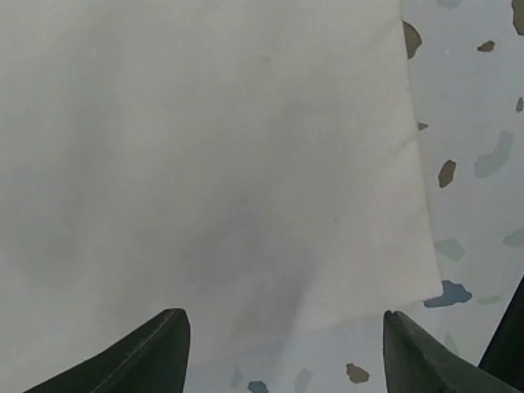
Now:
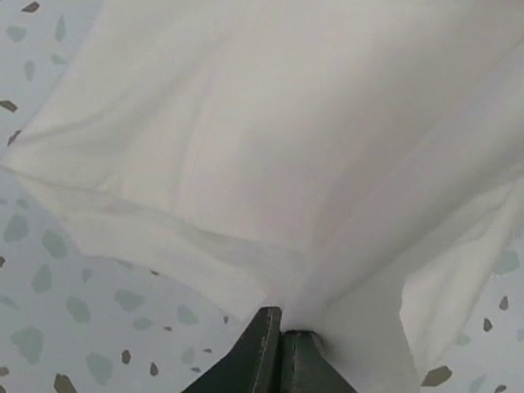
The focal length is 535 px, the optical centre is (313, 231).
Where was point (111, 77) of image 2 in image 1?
out of view
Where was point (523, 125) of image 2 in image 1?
out of view
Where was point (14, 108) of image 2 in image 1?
out of view
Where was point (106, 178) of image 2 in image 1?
out of view
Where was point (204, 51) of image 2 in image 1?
out of view
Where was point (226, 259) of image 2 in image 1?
out of view
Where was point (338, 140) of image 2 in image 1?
out of view
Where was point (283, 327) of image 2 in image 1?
on the gripper
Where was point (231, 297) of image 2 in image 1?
out of view
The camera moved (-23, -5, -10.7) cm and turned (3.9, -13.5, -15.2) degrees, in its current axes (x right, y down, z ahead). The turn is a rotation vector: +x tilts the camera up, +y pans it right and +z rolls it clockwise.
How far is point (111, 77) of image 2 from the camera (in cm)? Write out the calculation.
Match in image 1: out of view, so can't triangulate
Depth by eye ≈ 29.4 cm
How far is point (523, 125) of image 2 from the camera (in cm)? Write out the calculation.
Match in image 1: out of view, so can't triangulate
Depth by eye ≈ 24.6 cm
